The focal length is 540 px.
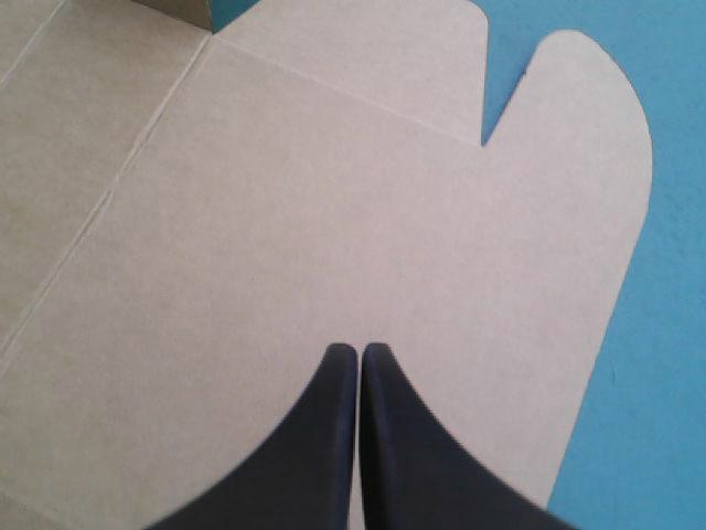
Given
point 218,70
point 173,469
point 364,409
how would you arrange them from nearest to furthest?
point 364,409 → point 173,469 → point 218,70

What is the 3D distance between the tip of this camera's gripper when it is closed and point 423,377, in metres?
0.164

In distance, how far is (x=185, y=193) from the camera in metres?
0.303

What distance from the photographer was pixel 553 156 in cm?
32.0

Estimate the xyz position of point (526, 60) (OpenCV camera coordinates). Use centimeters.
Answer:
(10.8, -11.1, 33.9)

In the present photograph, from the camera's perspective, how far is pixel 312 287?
29.0cm

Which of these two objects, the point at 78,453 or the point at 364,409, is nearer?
the point at 364,409

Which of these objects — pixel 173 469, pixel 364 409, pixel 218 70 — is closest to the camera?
pixel 364 409

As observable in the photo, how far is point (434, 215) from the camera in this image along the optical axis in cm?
30.6

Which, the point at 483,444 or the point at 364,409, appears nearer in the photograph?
the point at 364,409

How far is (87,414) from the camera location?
0.873ft

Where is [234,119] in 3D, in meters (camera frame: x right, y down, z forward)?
(-0.068, -0.069, 0.318)

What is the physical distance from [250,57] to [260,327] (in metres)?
0.163

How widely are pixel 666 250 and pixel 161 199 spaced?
0.280m

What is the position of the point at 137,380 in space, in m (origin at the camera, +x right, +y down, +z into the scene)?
(-0.106, 0.070, 0.272)

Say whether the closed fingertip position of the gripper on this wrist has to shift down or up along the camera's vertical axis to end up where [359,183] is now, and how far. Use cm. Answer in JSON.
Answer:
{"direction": "up", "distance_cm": 6.4}

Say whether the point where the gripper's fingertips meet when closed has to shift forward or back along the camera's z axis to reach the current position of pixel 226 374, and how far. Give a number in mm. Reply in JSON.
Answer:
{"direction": "forward", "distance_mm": 152}

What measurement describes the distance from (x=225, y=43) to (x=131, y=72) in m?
0.057

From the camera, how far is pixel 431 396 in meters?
0.275

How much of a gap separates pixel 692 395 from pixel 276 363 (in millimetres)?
212

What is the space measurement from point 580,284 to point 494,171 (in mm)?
78

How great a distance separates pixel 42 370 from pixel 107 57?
181 mm

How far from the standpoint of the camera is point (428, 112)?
0.326m

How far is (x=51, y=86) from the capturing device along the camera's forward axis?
1.045ft

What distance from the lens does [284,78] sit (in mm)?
327

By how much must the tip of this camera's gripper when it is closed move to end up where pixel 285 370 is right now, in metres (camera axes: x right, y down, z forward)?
(-0.035, 0.034, 0.154)
